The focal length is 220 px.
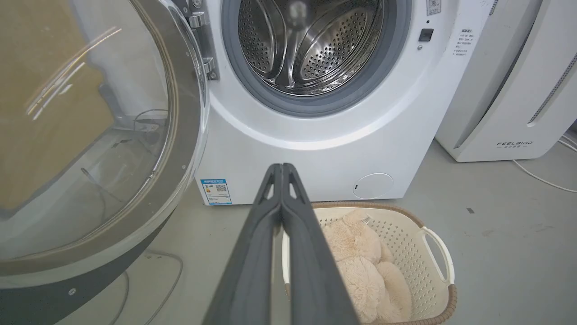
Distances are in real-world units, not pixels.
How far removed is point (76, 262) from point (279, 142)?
1.344 ft

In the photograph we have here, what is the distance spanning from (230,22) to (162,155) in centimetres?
25.8

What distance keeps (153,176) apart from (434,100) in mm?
554

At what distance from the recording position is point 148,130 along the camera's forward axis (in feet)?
1.034

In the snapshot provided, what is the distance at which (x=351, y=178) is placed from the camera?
609 mm

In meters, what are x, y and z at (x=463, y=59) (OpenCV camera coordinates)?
(0.346, -0.188, 0.408)

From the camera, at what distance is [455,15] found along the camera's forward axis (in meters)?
0.362

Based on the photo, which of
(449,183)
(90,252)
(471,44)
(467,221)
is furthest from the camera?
(449,183)

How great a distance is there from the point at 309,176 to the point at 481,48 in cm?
70.1

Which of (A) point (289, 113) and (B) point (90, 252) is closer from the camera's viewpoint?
(B) point (90, 252)

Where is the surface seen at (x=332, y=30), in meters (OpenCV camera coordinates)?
(0.154, -0.413, 0.713)

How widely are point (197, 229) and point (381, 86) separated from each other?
61.3cm

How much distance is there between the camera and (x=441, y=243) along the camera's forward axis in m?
0.401

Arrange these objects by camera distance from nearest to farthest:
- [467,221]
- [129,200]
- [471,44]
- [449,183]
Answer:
[129,200] → [471,44] → [467,221] → [449,183]

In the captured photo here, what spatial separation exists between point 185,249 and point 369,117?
58.7 centimetres

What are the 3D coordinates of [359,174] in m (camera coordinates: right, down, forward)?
(0.202, 0.049, 0.600)

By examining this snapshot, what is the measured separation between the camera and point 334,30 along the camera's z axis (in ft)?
2.334

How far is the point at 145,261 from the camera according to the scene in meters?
0.572

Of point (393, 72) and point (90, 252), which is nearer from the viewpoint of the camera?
point (90, 252)

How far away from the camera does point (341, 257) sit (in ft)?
1.476

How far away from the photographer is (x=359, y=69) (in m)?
0.484

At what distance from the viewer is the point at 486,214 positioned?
652 mm

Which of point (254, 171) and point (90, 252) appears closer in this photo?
point (90, 252)
